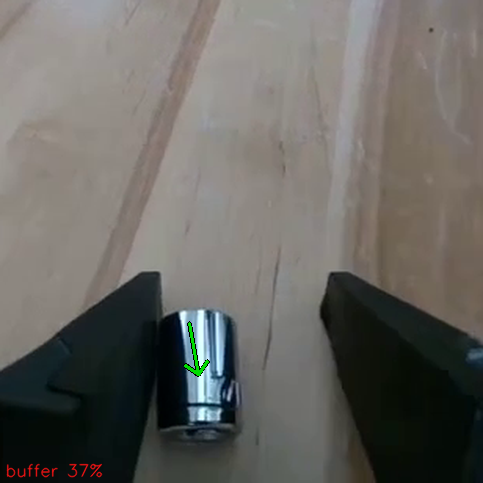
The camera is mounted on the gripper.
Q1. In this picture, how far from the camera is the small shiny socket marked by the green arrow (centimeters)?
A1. 7.0 cm

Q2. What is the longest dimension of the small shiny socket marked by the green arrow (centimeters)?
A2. 1.7 cm

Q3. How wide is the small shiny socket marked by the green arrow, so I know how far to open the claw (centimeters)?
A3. 1.1 cm

